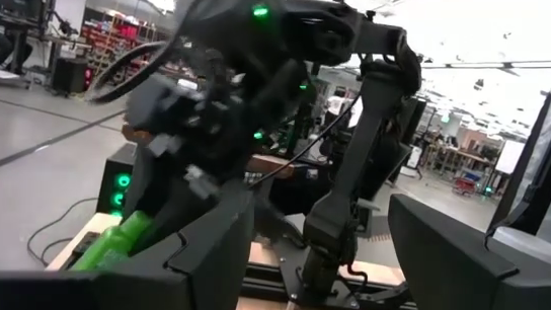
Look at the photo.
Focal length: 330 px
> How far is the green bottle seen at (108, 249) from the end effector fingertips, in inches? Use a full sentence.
The separation between the fingertips and the green bottle seen at (108, 249) measures 8.7 inches.
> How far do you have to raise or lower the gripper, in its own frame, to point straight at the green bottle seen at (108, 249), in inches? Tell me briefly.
Move the gripper 4.0 inches down.
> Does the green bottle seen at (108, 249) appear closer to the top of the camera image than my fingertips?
No.
